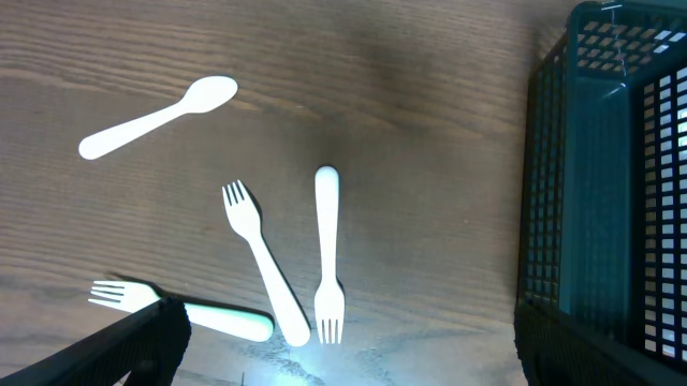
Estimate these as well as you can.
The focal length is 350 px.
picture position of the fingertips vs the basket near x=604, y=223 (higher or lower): lower
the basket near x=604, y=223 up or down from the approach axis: down
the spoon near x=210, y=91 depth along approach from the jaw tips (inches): 11
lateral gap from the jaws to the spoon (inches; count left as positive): 5
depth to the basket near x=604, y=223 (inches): 13
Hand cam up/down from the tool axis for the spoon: up
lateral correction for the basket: right
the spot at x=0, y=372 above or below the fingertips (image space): below
